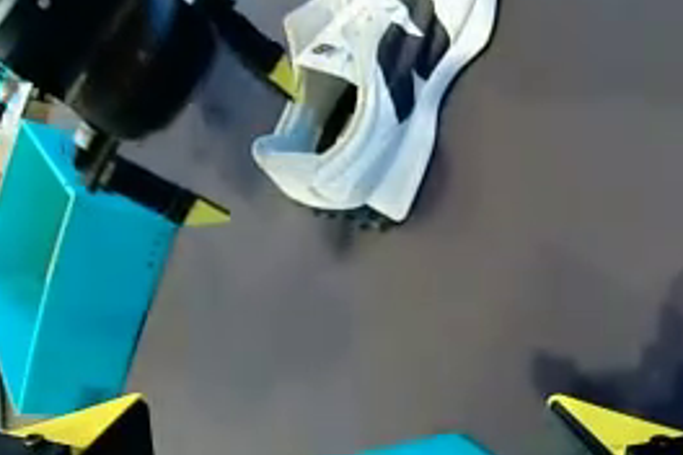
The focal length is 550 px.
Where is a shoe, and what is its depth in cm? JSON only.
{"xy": [402, 16], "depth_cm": 37.2}
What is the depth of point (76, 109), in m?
0.218
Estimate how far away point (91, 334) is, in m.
0.591
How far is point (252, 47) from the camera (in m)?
0.326
